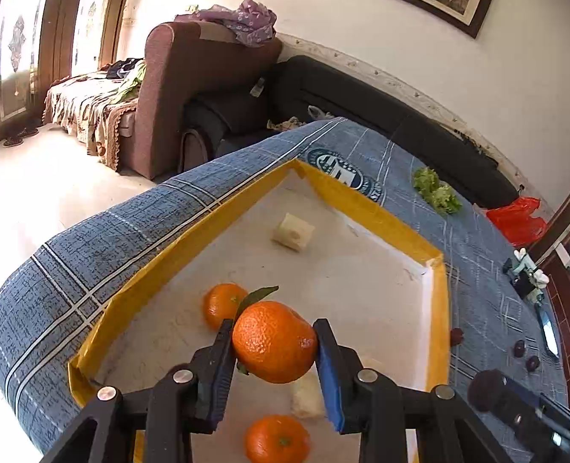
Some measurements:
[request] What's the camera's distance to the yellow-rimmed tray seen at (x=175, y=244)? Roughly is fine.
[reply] 0.16 m.
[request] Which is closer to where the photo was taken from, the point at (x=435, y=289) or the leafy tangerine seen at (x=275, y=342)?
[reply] The leafy tangerine seen at (x=275, y=342).
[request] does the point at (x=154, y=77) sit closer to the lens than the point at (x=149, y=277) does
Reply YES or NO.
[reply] NO.
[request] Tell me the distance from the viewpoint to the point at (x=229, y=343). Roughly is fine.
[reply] 0.10 m.
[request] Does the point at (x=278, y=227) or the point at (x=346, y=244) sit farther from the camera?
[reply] The point at (x=346, y=244).
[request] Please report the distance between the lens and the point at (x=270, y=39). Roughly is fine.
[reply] 1.14 m.
